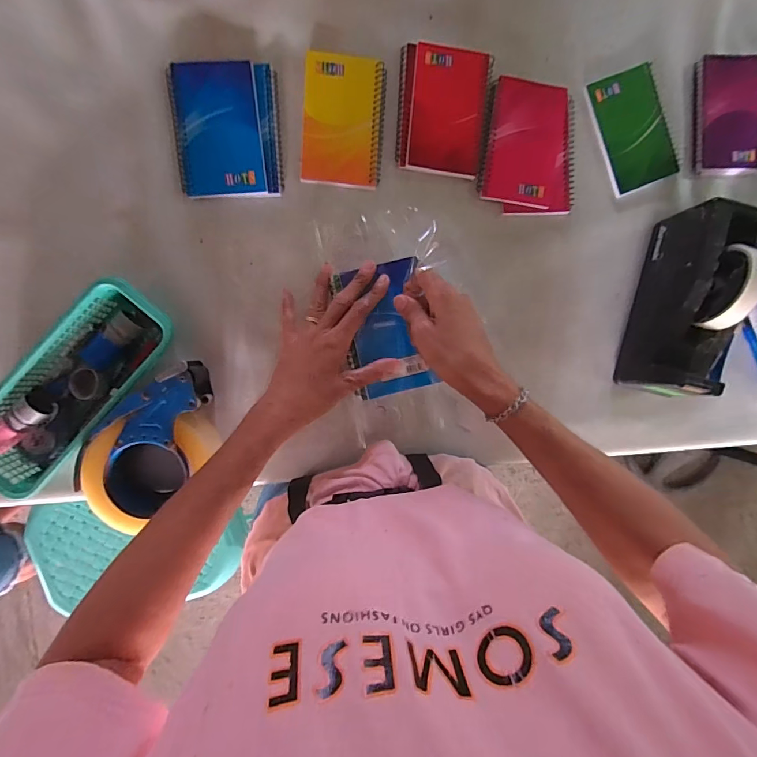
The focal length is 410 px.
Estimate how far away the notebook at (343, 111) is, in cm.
43.8
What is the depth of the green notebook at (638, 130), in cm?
48.7
